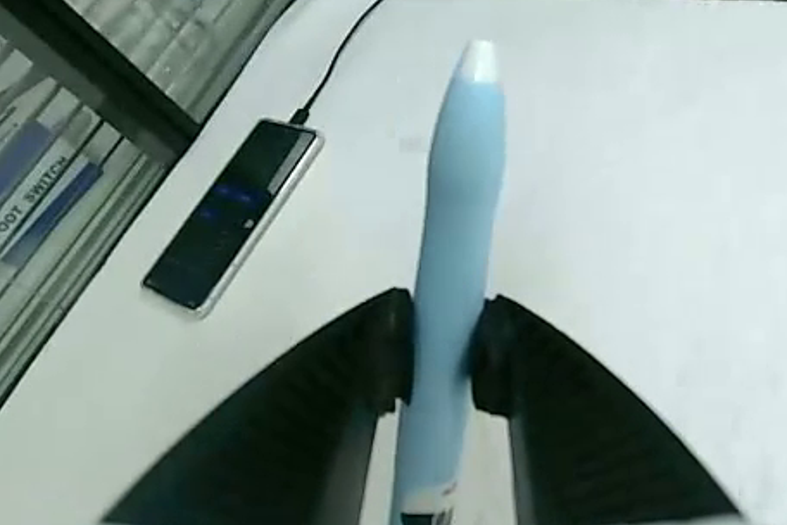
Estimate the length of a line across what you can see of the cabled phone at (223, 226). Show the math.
Actual size ≈ 16.8 cm
Opposite edges: (171, 301), (295, 126)
Size in the image = √((295 - 171)² + (301 - 126)²) = 214 px
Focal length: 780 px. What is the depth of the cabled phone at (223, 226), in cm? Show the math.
Distance from the camera = focal length · actual size / size in the image = 780 · 16.8 / 214 = 61.2 cm
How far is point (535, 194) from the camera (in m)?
0.501
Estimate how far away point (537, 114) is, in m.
0.541
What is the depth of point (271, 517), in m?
0.080
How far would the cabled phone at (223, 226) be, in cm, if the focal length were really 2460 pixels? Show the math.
Distance from the camera = focal length · actual size / size in the image = 2460 · 16.8 / 214 = 193.1 cm
